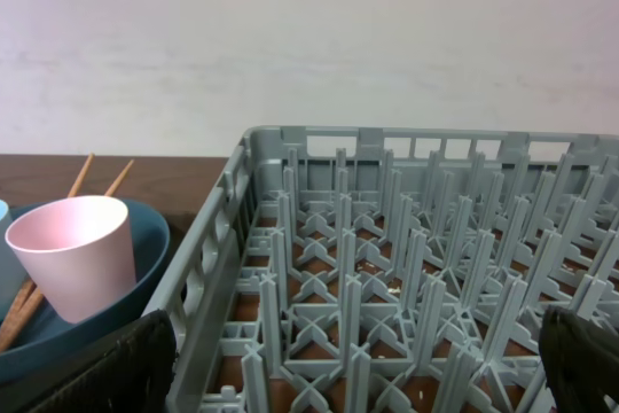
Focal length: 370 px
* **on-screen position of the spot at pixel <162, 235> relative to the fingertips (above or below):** above
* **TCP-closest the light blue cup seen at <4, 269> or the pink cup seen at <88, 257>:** pink cup
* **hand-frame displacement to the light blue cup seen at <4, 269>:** left 10.4 inches, down 3.5 inches, forward 6.3 inches
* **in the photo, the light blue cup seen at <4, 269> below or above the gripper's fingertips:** above
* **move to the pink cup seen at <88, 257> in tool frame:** left 7.2 inches, down 2.7 inches, forward 5.7 inches
